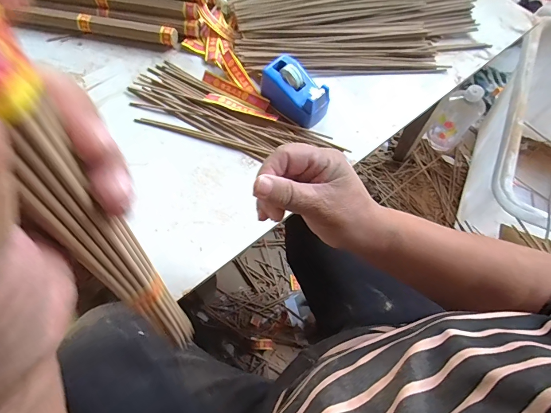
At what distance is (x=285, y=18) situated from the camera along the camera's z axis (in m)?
0.560

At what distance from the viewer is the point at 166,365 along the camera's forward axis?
1.195 feet

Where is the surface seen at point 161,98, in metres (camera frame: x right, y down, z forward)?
(-0.176, -0.166, 0.511)

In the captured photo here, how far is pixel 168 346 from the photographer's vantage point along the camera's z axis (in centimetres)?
38.2

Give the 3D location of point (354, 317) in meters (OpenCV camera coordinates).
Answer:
(0.102, 0.144, 0.444)

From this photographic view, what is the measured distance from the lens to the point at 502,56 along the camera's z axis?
110.2 cm

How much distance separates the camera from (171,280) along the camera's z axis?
400 millimetres

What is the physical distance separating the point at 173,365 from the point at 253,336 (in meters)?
0.425

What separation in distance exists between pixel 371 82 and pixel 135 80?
38.5cm

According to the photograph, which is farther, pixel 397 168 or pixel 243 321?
pixel 397 168

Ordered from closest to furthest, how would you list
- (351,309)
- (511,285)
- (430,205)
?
(511,285)
(351,309)
(430,205)

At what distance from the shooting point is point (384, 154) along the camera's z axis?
997 mm

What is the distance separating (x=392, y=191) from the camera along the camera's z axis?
3.055ft

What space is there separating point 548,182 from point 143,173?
1026 mm

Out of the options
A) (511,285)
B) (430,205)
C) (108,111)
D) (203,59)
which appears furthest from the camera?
(430,205)

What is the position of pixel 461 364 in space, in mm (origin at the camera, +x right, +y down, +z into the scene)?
(104, 89, 196)

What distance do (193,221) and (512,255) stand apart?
0.334m

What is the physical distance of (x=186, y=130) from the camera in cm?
49.0

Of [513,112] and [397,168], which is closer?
[513,112]

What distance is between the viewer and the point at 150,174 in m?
0.458

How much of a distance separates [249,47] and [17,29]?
39.1cm

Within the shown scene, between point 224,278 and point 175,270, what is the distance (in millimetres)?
440

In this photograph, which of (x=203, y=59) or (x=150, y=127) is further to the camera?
(x=203, y=59)
